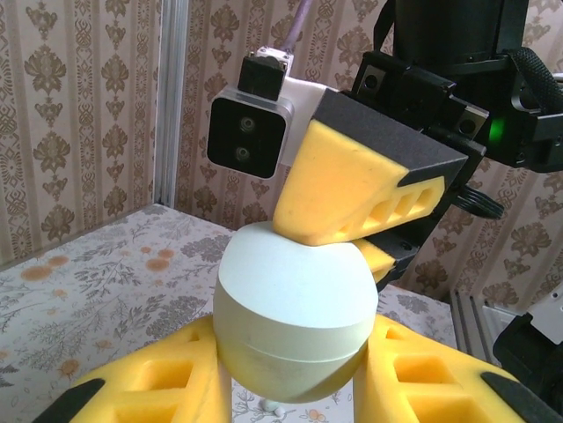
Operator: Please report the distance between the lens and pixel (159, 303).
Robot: Approximately 0.53 m.
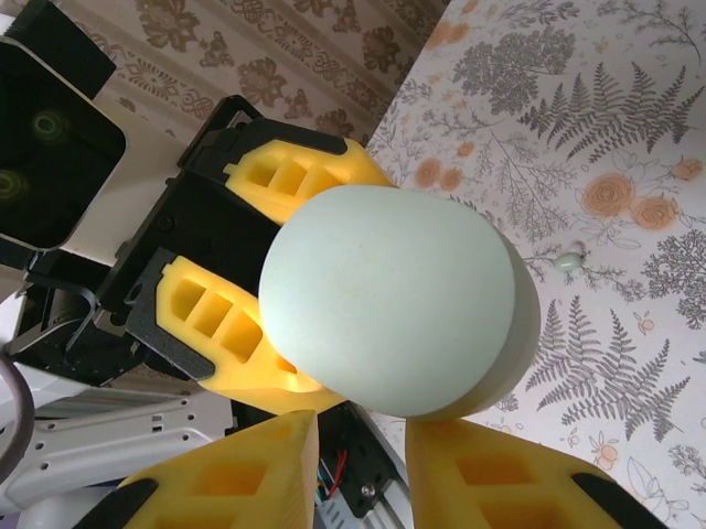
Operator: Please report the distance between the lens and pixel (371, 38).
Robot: Approximately 0.65 m.
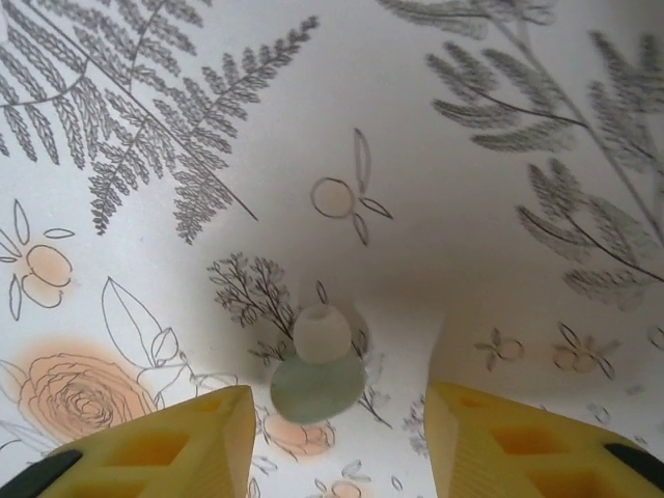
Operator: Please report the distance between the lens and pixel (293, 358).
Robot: Approximately 0.10 m.
